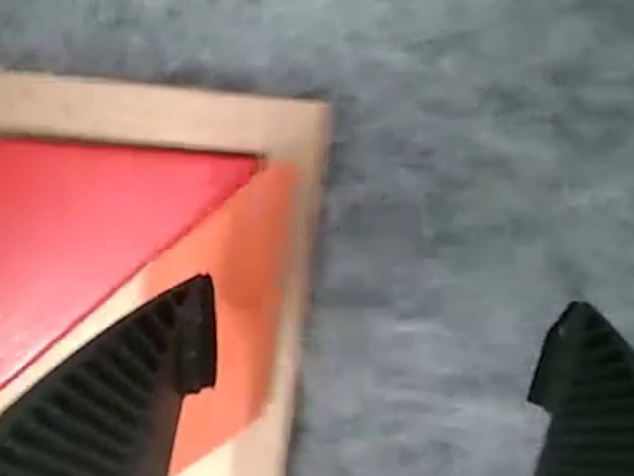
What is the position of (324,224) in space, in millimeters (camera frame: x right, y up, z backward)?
(1, 3, -148)

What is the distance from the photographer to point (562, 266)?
15.0 cm

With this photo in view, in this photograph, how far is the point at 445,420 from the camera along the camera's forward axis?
0.157 meters

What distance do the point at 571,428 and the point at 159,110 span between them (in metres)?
0.086

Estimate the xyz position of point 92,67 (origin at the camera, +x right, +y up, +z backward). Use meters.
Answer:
(-0.045, 0.034, -0.142)

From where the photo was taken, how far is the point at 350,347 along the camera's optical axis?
154 mm

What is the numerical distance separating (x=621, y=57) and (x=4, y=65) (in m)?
0.121

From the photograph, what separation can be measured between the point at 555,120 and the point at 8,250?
4.31 inches

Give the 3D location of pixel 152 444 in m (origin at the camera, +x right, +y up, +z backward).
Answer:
(-0.021, -0.026, -0.095)

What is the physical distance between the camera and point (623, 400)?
0.331 ft

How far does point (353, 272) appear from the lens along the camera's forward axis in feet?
0.493

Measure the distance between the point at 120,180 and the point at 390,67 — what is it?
5.7 centimetres

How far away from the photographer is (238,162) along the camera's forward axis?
13.7cm

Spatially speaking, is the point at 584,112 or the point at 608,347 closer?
the point at 608,347

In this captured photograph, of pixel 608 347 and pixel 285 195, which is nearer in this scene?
pixel 608 347

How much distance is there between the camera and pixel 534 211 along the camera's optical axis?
0.147 m

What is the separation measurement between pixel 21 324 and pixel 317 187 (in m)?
0.065

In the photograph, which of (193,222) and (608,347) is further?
(193,222)

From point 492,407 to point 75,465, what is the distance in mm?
95

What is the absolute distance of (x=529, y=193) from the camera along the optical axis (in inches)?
5.77

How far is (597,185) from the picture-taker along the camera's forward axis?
0.480 ft
